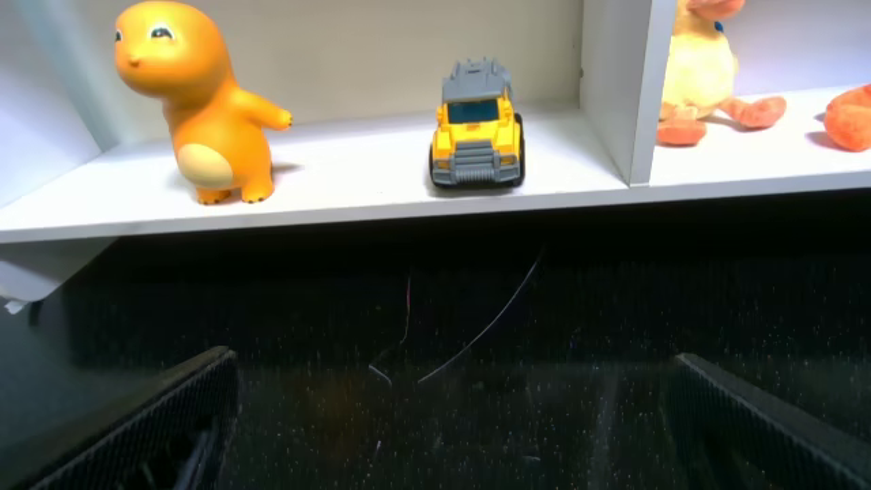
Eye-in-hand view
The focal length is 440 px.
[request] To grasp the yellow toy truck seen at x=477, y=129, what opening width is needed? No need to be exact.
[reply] ~5cm
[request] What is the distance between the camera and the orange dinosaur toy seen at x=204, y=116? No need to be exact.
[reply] ~29cm
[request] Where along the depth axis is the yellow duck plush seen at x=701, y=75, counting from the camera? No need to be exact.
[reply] ~32cm
